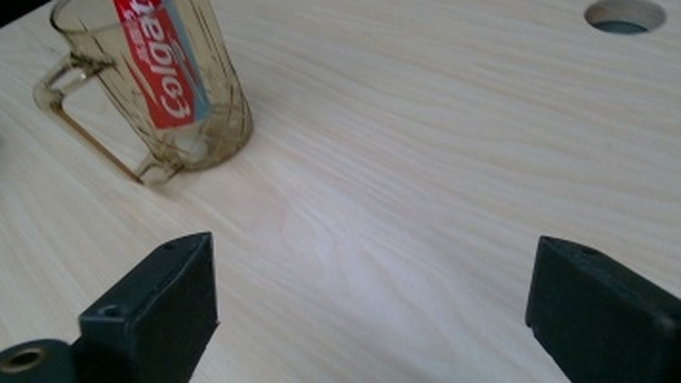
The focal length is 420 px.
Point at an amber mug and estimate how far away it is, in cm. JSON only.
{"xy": [145, 39], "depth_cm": 19.7}
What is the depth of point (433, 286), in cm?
19.9
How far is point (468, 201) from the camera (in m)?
0.223
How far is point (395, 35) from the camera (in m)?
0.323
